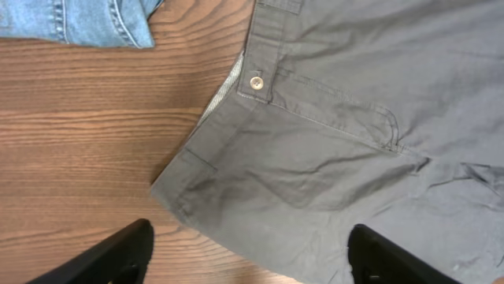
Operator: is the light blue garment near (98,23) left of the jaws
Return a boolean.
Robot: True
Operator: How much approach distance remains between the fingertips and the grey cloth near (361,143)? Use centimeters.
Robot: About 22.7cm
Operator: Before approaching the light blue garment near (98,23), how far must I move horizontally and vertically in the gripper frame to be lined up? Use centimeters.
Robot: Left 15.5cm, up 6.8cm
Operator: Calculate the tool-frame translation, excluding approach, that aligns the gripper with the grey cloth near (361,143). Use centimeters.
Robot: Right 14.1cm, down 7.4cm
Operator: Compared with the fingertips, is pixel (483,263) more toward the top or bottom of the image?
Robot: Bottom
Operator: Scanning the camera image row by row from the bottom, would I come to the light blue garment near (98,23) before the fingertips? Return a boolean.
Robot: False
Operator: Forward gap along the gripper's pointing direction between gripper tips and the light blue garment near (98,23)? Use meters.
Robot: About 0.211m
